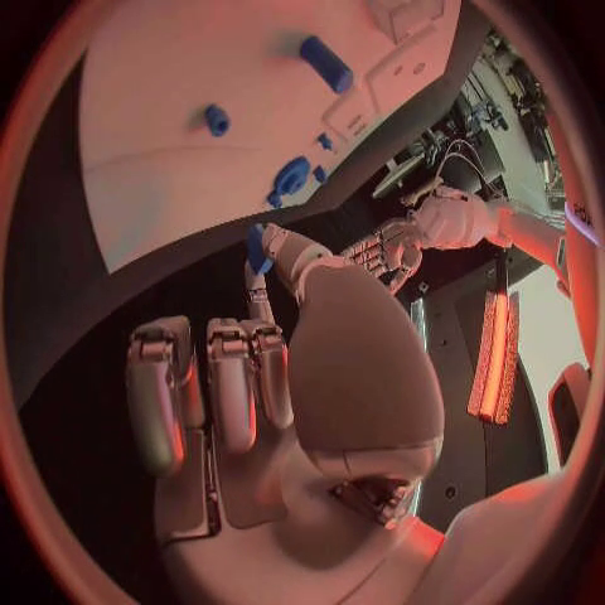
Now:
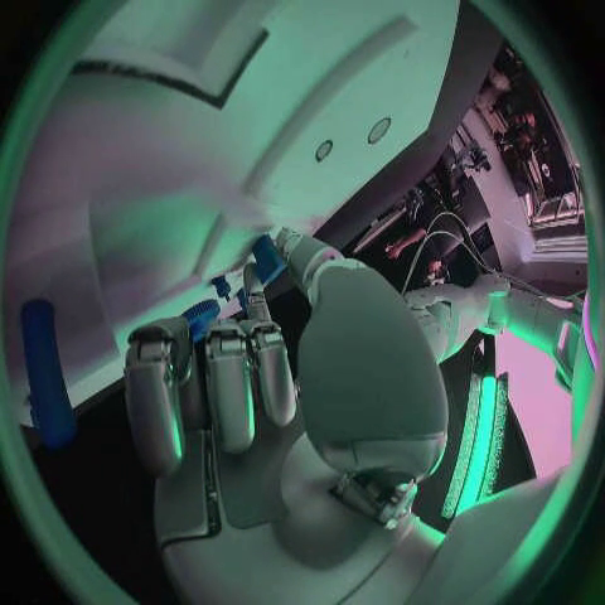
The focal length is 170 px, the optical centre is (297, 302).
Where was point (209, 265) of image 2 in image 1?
[335, 113]
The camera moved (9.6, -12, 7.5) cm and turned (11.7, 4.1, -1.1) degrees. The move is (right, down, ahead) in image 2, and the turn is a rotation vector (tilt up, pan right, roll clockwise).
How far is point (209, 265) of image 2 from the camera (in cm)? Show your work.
In image 1: (335, 113)
Lens distortion: too large to triangulate
Estimated depth: about 10.9 cm
